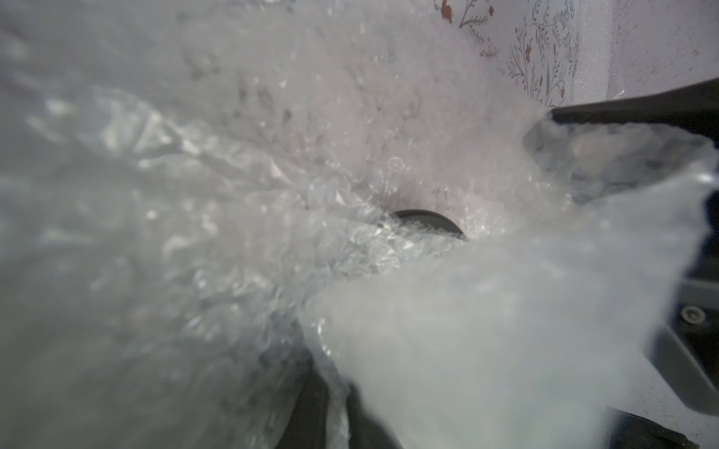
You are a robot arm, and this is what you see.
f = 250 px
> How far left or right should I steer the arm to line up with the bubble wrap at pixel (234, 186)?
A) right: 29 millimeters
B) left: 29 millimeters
B)
